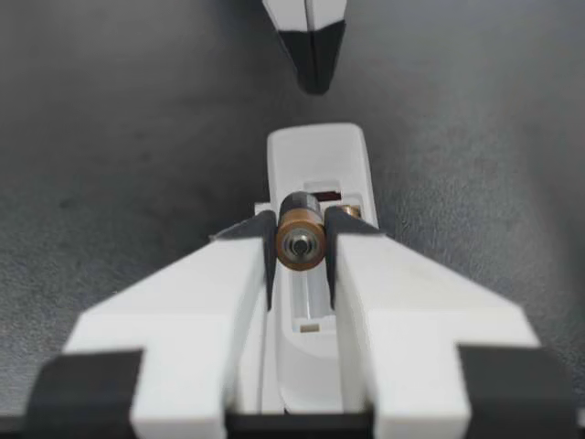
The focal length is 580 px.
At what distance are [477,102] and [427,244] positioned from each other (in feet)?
0.33

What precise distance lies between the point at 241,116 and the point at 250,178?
1.84 inches

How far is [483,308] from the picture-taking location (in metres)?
0.07

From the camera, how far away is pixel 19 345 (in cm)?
24.3

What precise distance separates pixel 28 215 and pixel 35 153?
44 millimetres

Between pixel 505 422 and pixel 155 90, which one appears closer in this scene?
pixel 505 422

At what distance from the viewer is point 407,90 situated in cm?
32.5

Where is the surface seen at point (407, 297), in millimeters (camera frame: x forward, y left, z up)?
(72, -15, -9)

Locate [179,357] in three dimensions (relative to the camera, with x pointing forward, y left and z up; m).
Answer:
(0.062, 0.012, -0.014)

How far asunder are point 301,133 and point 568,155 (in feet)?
0.44

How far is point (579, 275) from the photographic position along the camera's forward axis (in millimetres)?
247

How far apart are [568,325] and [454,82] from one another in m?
0.15

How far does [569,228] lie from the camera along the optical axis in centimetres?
26.2

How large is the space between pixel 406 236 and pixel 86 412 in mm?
222

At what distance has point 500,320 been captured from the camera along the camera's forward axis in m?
0.07

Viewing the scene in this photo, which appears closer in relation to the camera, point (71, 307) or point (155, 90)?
point (71, 307)

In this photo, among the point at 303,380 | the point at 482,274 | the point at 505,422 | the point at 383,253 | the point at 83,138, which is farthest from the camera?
the point at 83,138

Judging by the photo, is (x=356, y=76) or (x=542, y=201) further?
(x=356, y=76)

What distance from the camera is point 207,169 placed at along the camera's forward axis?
298mm

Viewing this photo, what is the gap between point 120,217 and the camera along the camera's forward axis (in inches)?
11.12

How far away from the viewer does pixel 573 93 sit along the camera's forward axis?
31.6cm

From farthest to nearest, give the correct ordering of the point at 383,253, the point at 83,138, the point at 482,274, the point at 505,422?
the point at 83,138 > the point at 482,274 > the point at 383,253 > the point at 505,422

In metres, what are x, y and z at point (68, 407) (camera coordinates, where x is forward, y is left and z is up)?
(0.056, 0.021, -0.017)
